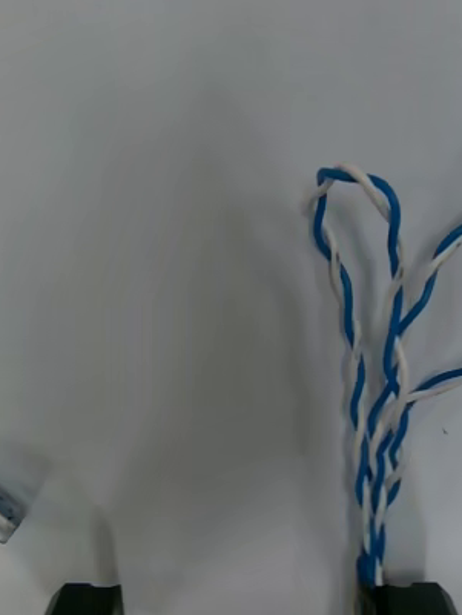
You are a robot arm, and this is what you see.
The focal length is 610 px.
### How much distance lies between pixel [343, 278] and pixel [126, 318], point to point? Report lengths in cm. Digits only.
3.2

### Give the 3D distance separating pixel [204, 577] and pixel [217, 396]. Report lengths in cm. Digits only.
3.6

### How far off is pixel [217, 396] from whoever took this picture? Report lengths in cm. Digits only.
9.2

### Find the distance between pixel [229, 137] and the camera. Report lengths in cm. Digits only.
7.9

### Please determine how far apart pixel [229, 137] and pixel [143, 344] are. Report lengths in cm. Digits only.
3.2

